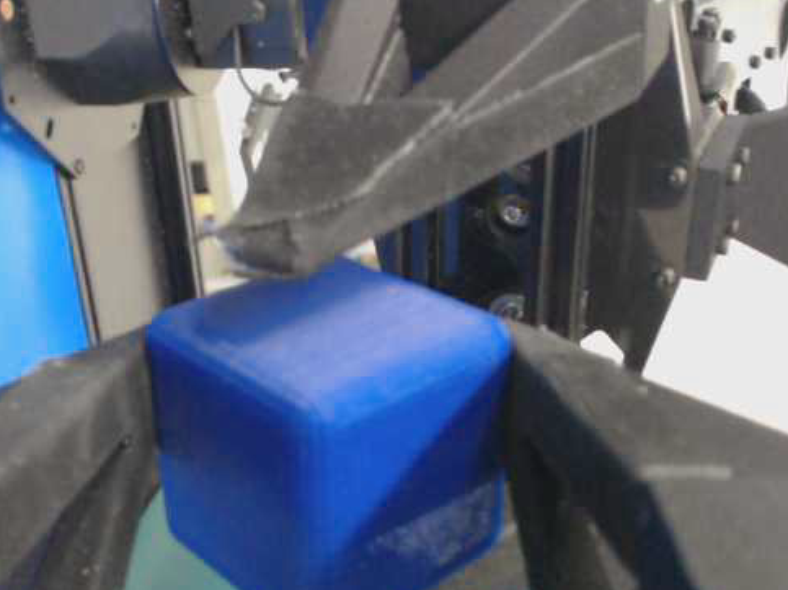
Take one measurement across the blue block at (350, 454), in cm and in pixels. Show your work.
Real span ~ 4.9 cm
Endpoints: (161, 473), (497, 440)
Span in the image = sqrt((497 - 161)**2 + (473 - 440)**2) = 338 px
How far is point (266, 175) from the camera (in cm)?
14.5
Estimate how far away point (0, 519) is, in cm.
9.8
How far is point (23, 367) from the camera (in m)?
0.58
